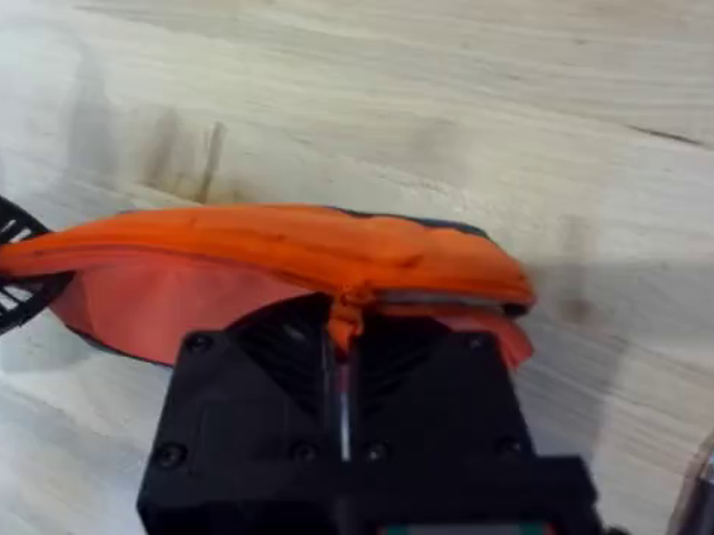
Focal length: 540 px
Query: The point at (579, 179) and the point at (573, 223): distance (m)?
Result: 0.020 m
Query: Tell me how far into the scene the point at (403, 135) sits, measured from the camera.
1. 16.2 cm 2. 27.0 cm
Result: 2
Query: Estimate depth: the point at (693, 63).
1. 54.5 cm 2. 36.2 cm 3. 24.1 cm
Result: 3
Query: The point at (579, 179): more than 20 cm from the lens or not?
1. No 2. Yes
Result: 2
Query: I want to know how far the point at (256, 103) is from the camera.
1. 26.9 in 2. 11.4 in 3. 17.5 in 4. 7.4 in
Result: 2
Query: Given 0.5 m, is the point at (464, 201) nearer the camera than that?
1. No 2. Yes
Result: 2
